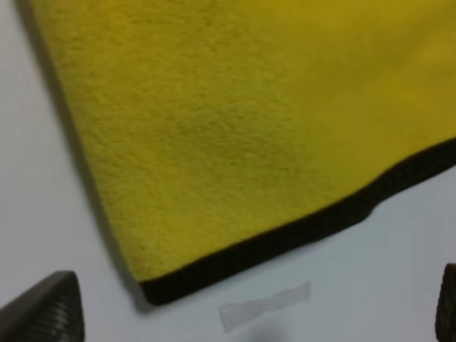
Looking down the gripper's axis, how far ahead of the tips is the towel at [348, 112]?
2.2in
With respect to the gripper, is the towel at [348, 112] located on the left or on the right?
right
